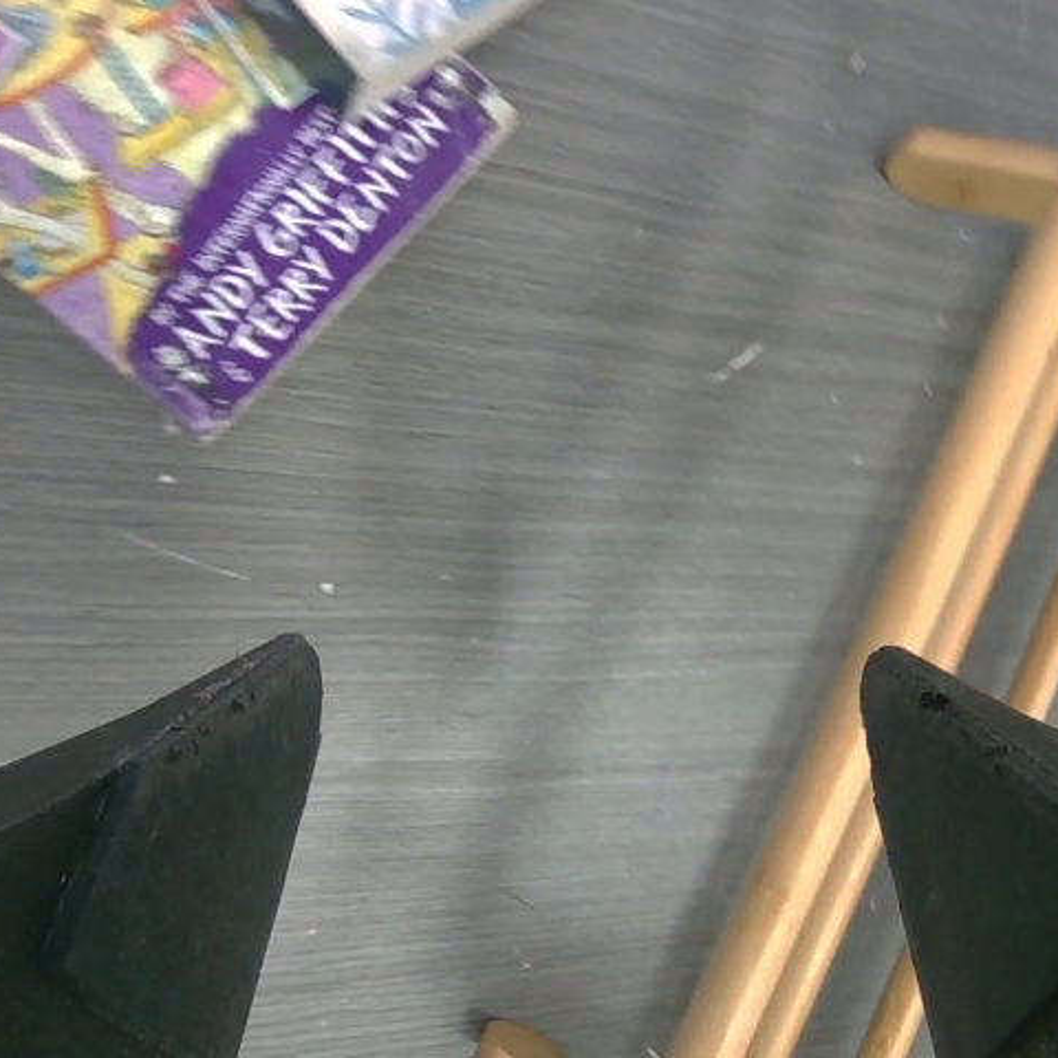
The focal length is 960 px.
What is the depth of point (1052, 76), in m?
0.382
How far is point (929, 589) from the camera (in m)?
0.219
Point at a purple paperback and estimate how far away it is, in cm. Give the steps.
Pixel: (327, 188)
Edge pixels: (139, 378), (439, 67)
Size in pixels = sqrt((439 - 139)^2 + (378 - 67)^2) = 432 px
Actual size ≈ 12.0 cm
Depth = focal length * actual size / size in pixels = 960 * 12.0 / 432 = 26.7 cm
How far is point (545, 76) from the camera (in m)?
0.309
